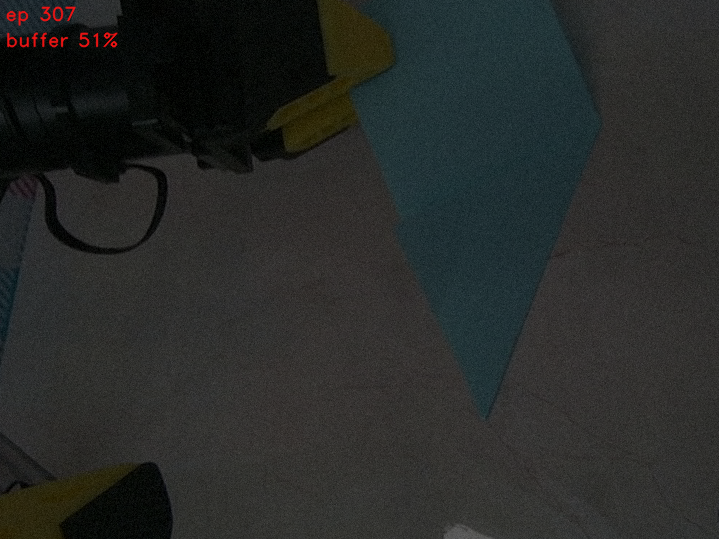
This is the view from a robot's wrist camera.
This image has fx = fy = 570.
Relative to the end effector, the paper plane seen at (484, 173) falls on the right.
